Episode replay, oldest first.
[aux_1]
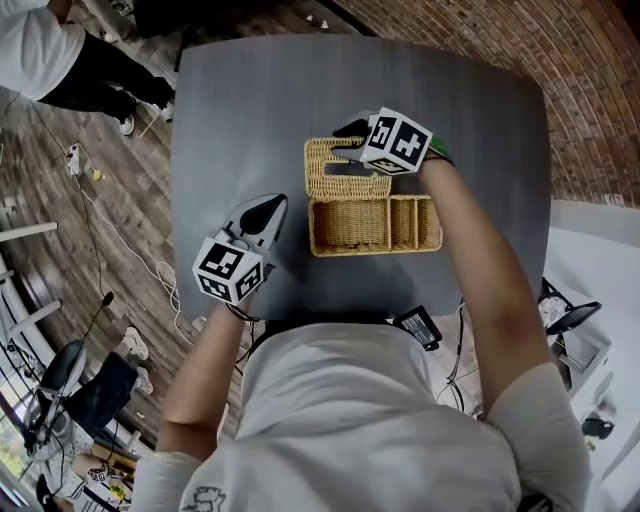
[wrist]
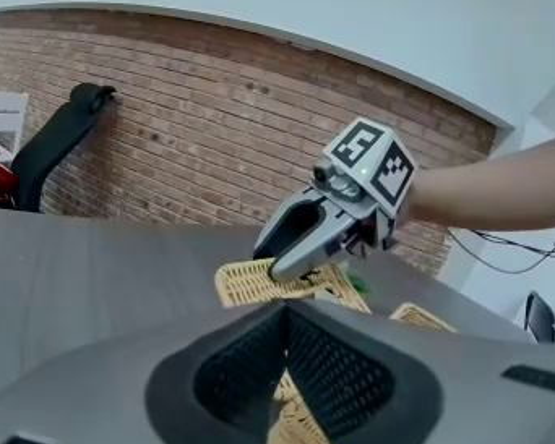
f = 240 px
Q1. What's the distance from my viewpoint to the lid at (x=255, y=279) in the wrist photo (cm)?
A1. 25.1

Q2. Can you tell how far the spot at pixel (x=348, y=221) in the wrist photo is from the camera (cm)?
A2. 24.7

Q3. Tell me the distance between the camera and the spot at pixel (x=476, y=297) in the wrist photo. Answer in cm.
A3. 88.8

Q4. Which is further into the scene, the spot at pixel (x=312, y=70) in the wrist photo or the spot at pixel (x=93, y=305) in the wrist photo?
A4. spot at pixel (x=312, y=70) in the wrist photo

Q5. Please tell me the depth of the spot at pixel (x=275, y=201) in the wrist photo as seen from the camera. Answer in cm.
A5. 108.9

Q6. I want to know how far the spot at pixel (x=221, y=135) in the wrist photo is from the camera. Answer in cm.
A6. 103.1

